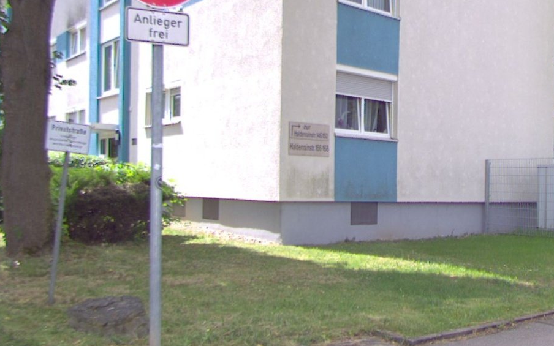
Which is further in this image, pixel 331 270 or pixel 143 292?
pixel 331 270

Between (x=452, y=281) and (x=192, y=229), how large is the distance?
731 cm

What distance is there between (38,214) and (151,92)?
871 cm

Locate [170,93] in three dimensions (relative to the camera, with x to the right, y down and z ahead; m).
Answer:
(-2.57, -1.91, 16.14)

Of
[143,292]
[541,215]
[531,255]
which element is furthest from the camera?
[541,215]

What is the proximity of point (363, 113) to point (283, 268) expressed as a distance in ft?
16.9

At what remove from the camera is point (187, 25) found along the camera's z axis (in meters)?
4.53

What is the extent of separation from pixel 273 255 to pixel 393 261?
1.95 metres

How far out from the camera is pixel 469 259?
32.2 ft

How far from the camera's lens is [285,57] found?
38.6ft

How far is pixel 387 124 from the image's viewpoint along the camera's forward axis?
13.7 meters

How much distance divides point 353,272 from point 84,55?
15.4m

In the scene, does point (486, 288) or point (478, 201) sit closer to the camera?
point (486, 288)

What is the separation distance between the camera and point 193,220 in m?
14.9

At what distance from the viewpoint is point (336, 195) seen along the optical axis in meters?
12.4

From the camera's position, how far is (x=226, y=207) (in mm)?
13591

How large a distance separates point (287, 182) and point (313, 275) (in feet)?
11.9

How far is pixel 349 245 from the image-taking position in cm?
1178

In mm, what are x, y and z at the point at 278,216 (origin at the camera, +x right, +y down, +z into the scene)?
(62, 813, 11886)

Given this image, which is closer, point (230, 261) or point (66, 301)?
point (66, 301)

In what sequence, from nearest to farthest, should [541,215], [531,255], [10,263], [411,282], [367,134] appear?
[411,282] → [10,263] → [531,255] → [367,134] → [541,215]

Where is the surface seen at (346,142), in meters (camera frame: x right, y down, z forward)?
(1.46, -0.60, 12.55)

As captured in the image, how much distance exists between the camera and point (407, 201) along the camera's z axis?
13.6 meters
